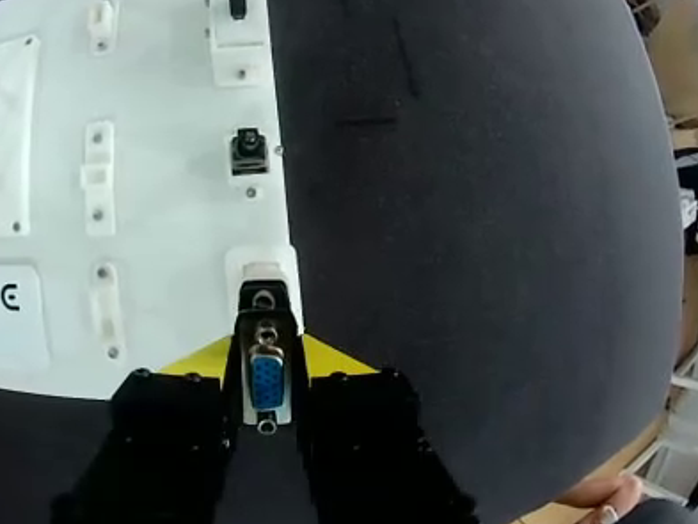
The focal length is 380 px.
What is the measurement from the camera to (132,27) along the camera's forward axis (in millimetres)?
150

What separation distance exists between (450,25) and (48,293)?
0.295m

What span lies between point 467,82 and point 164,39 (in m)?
0.187

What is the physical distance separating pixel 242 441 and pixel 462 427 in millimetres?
142

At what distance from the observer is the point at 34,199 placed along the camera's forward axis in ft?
0.467

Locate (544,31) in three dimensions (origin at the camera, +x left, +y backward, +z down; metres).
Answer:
(-0.173, -0.238, -0.178)

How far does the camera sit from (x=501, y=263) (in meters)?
0.230

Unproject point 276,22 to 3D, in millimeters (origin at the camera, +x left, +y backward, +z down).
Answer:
(38, -180, -136)

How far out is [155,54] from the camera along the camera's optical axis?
155mm

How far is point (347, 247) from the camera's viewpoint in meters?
0.200

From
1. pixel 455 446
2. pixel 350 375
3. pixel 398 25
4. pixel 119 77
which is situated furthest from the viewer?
pixel 455 446

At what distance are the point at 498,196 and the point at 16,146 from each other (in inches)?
11.23

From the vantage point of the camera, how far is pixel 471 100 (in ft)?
0.715

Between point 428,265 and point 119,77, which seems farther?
point 428,265

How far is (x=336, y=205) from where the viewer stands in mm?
197

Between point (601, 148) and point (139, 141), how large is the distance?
1.116 feet

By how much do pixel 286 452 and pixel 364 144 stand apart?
0.181m

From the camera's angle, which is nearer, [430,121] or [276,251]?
[276,251]

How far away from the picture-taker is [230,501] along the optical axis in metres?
0.192

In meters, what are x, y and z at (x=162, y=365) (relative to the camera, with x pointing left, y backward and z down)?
(0.091, -0.169, 0.055)

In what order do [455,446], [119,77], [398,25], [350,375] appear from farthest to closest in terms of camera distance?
1. [455,446]
2. [398,25]
3. [119,77]
4. [350,375]

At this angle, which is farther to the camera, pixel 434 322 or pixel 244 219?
pixel 434 322

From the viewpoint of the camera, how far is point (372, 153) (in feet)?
0.658
